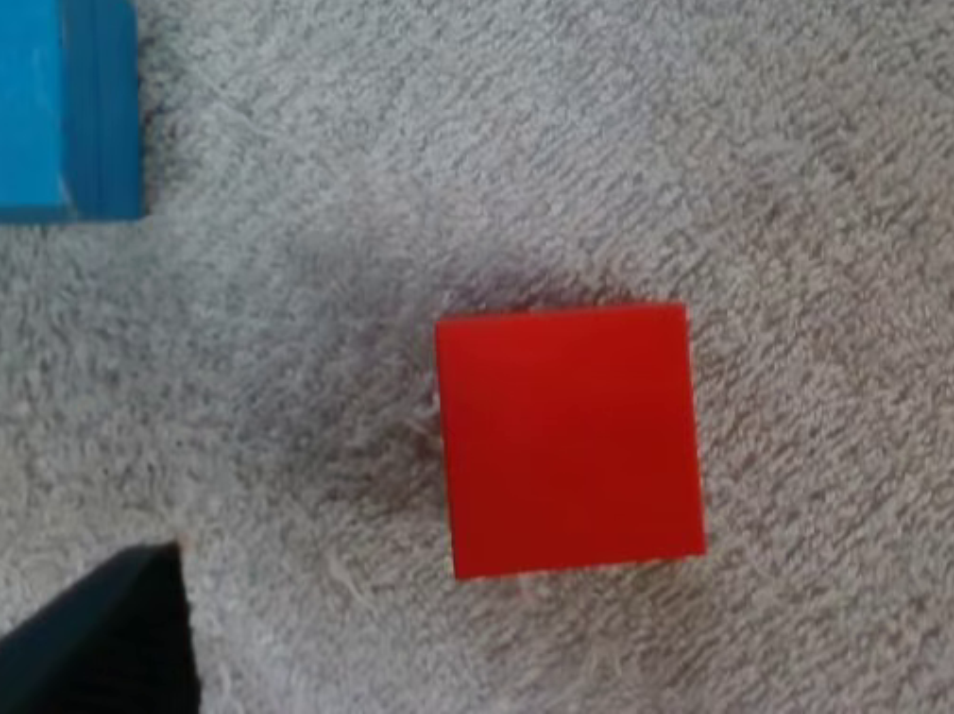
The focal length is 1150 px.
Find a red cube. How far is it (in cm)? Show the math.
Position in the image: (569, 437)
Opposite edges: (559, 310), (580, 568)
Size in pixels = sqrt((580 - 559)^2 + (568 - 310)^2) = 259 px
Real size: about 4.0 cm
Distance from the camera = focal length * real size / size in pixels = 1150 * 4.0 / 259 = 17.8 cm
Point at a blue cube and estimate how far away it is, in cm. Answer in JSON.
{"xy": [19, 84], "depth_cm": 15.5}
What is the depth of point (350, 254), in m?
0.214
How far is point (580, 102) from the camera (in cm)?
21.9
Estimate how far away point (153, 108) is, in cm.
21.3
